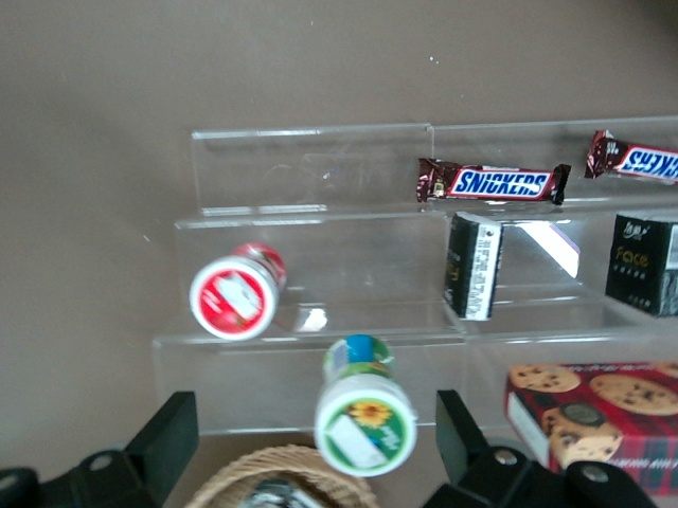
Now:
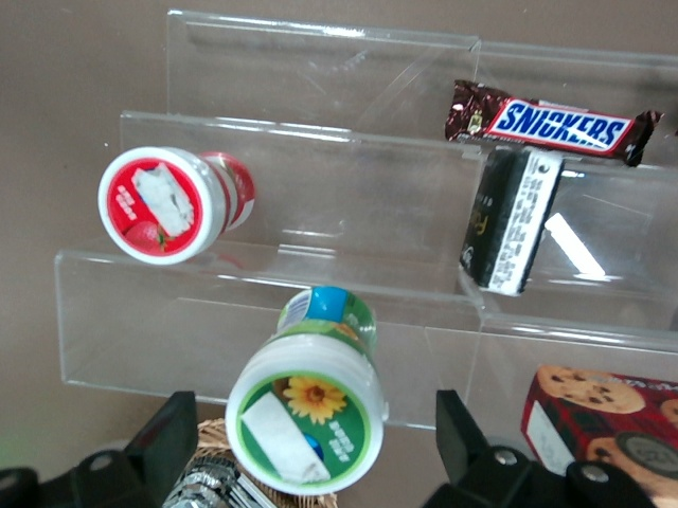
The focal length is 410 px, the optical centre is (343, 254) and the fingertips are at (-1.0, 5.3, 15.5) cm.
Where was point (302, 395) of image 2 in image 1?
[362, 412]
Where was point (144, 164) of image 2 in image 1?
[221, 273]
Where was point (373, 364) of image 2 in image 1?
[400, 385]
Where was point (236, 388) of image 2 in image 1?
[322, 415]
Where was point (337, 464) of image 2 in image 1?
[390, 451]
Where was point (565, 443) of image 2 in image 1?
[533, 418]
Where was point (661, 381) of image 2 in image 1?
[593, 364]
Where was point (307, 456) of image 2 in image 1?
[371, 450]
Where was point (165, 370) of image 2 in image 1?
[245, 413]
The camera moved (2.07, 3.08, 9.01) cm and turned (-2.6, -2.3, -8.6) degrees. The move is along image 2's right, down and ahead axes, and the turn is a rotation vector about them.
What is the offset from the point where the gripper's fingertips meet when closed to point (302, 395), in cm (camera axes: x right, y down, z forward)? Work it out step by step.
In image 1: (362, 412)
Lens distortion: small
With the camera's turn undone = (362, 412) rotated by (2.6, 2.3, 8.6) degrees = (356, 394)
Shift in x = 356 - 302 = 54 px
Pixels from centre = 356 - 343 = 13 px
Depth = (focal length × move right - pixels from centre × move ahead) / shift = (410 × 2.07 - 13 × 9.01) / 54 = (848.7 - 117.13) / 54 = 731.57 / 54 = 13.5 cm
Right of the camera = (x - centre x) × depth / focal length = (302 - 343) × 13.5 / 410 = -1.4 cm
Down from the camera = (y - centre y) × depth / focal length = (395 - 254) × 13.5 / 410 = 4.6 cm
From the fingertips = (right, down, depth) - fingertips = (-1.4, 4.6, 13.5) - (-1.0, 5.3, 15.5) = (-0.4, -0.7, -2.0) cm
Would the fingertips close on that exact spot? yes
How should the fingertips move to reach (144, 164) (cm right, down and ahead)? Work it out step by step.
In image 1: (221, 273)
Lens distortion: small
With the camera's turn undone = (221, 273) rotated by (2.6, 2.3, 8.6) degrees = (239, 237)
Shift in x = 239 - 144 = 95 px
Pixels from centre = 239 - 343 = -104 px
Depth = (focal length × move right - pixels from centre × move ahead) / shift = (410 × 2.07 - (-104) × 9.01) / 95 = (848.7 - (-937.04)) / 95 = 1785.74 / 95 = 18.8 cm
Right of the camera = (x - centre x) × depth / focal length = (144 - 343) × 18.8 / 410 = -9.1 cm
Down from the camera = (y - centre y) × depth / focal length = (164 - 254) × 18.8 / 410 = -4.1 cm
From the fingertips = (right, down, depth) - fingertips = (-9.1, -4.1, 18.8) - (-1.0, 5.3, 15.5) = (-8.1, -9.4, 3.3) cm
Would the fingertips close on that exact spot? no
